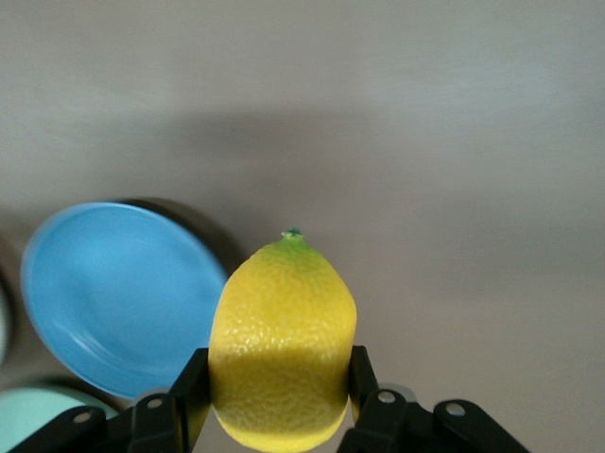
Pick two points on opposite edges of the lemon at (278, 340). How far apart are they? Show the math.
Physical size ≈ 5.7 cm
Endpoints: (212, 333), (351, 348)
Apparent size = sqrt((351 - 212)^2 + (348 - 333)^2) = 140 px
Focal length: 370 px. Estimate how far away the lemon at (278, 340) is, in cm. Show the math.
Distance from the camera = focal length * physical size / apparent size = 370 * 5.7 / 140 = 15.1 cm
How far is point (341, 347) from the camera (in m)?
0.145
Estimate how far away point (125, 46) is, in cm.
28.3
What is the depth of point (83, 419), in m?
0.102
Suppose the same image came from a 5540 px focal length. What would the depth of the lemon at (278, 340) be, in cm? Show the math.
Distance from the camera = focal length * physical size / apparent size = 5540 * 5.7 / 140 = 225.6 cm
